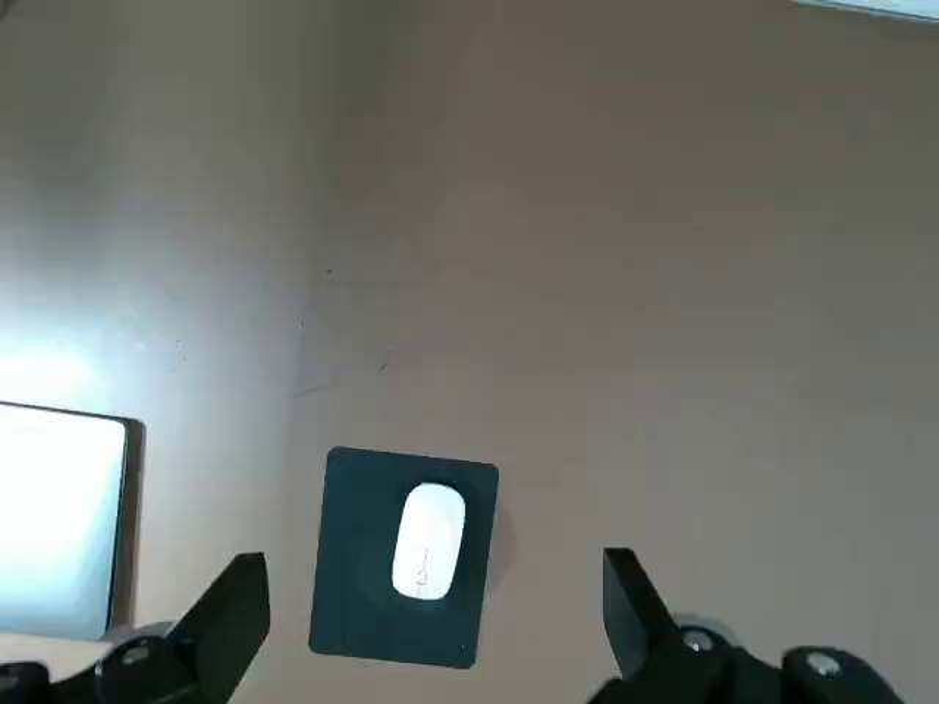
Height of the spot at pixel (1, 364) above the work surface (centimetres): 0
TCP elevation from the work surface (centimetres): 38
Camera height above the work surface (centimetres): 53
